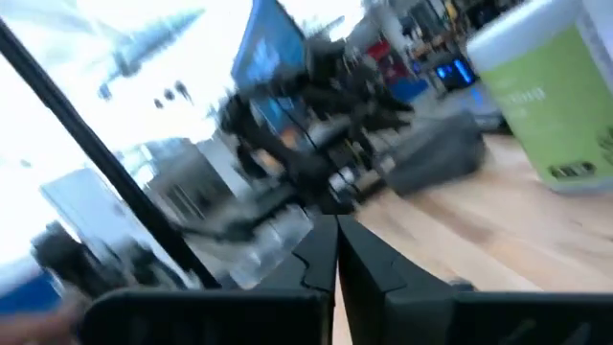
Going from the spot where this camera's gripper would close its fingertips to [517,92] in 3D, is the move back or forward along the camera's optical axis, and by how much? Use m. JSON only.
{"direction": "forward", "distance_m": 0.236}

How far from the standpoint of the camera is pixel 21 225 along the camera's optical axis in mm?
2895

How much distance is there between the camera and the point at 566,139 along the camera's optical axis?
0.342m

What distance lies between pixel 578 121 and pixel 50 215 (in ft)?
13.241

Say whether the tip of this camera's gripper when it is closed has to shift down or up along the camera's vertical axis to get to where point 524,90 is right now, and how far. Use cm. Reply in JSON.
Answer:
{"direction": "up", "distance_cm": 11.0}

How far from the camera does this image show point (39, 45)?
3.378 m

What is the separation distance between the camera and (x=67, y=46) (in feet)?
11.517

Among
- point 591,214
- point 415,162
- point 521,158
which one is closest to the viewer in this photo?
point 591,214

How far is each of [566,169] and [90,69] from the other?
4685mm

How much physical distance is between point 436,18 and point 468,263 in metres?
5.234

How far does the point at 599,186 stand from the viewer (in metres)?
0.349

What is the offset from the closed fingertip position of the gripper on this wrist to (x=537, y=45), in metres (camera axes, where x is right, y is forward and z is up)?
(0.223, 0.204, 0.149)

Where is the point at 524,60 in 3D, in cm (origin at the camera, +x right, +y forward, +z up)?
(22.8, 32.4, 11.9)

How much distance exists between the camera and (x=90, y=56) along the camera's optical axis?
11.924ft

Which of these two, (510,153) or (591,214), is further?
(510,153)

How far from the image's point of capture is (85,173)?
354.9 cm

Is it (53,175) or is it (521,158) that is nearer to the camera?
(521,158)

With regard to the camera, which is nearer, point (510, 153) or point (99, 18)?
point (510, 153)

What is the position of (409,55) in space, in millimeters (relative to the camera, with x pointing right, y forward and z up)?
(1705, 5185, 1983)

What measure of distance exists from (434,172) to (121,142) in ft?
14.236

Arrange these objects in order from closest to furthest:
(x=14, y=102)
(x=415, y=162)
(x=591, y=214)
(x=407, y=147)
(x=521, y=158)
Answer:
(x=591, y=214) < (x=521, y=158) < (x=415, y=162) < (x=407, y=147) < (x=14, y=102)

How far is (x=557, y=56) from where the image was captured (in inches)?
12.26

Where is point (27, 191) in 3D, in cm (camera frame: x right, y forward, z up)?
(-278.7, 306.0, -17.4)

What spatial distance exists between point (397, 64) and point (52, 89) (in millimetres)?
5430

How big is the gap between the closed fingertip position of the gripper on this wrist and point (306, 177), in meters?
0.627

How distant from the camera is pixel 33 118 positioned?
129.62 inches

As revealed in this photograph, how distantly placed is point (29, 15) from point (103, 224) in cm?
235.1
